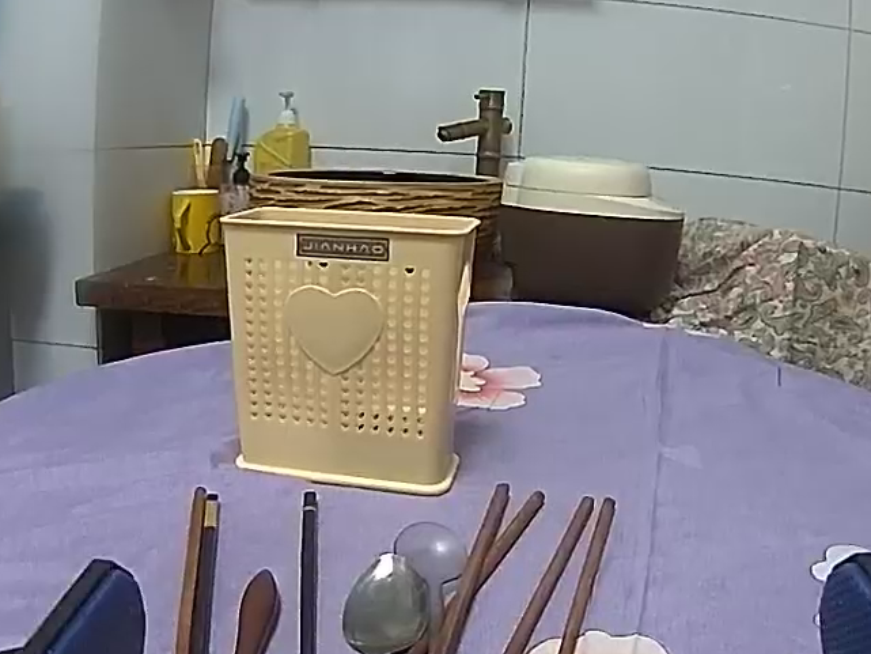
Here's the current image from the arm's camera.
Which side of the frame, left or right, would you cut away to lose the steel spoon at (385, 608) while keeping the dark chopstick at (603, 522)?
left
If the robot was trying to centre the dark chopstick at (603, 522), did its aim overshoot to the right?
no
